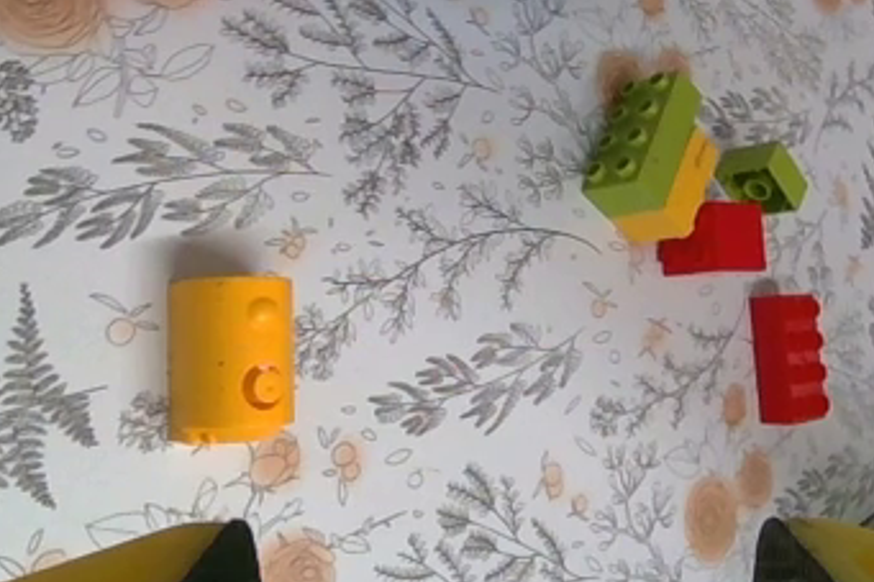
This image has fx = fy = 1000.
- From the gripper's fingertips, which is farther away: the red lego seen at (783, 316) or the lime green plastic brick seen at (636, 162)?
- The red lego
- Answer up or down. In the frame, which way is the red lego seen at (783, 316) from the lime green lego seen at (762, 175)?
- Down
- Does the lime green lego seen at (762, 175) sit left of your fingertips?
- No
